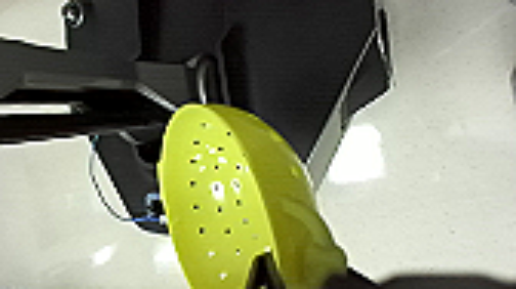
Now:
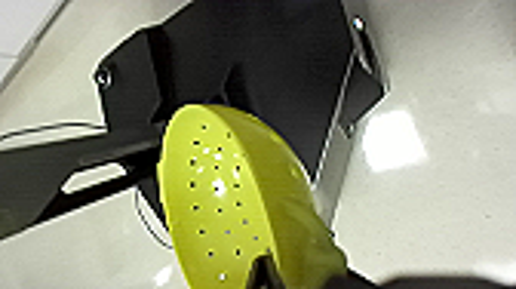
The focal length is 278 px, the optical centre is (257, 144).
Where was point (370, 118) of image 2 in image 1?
[358, 117]
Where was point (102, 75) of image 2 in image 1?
[73, 10]
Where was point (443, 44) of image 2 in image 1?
[444, 55]
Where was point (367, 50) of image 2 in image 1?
[383, 35]
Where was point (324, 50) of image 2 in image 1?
[340, 25]
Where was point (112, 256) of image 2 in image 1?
[49, 225]
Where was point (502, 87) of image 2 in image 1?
[490, 108]
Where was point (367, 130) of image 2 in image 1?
[352, 129]
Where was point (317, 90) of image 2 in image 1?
[325, 68]
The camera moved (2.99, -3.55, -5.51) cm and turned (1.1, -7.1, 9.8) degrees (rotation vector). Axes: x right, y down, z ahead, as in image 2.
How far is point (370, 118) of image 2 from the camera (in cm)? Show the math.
Match in image 1: (358, 117)
Lens distortion: small
Corrected for the turn = (358, 117) rotated by (-1.1, 7.1, -9.8) degrees = (392, 100)
Parallax in x = 392 - 370 = 22 px
Pixels from centre = 392 - 257 = 135 px
Depth = (focal length * move right - pixels from centre * move ahead) / parallax = (278 * 2.99 - 135 * (-5.51)) / 22 = (831.22 - (-743.85)) / 22 = 1575.07 / 22 = 71.6 cm
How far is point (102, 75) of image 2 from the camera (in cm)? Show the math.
Match in image 1: (73, 10)
Lens distortion: small
Corrected for the turn = (73, 10) rotated by (-1.1, 7.1, -9.8) degrees = (103, 54)
Parallax in y = 54 - 75 = -21 px
Pixels from centre = 54 - 144 = -90 px
Depth = (focal length * move down - pixels from centre * move ahead) / parallax = (278 * (-3.55) - (-90) * (-5.51)) / (-21) = (-986.9 - 495.9) / (-21) = -1482.8 / (-21) = 70.6 cm
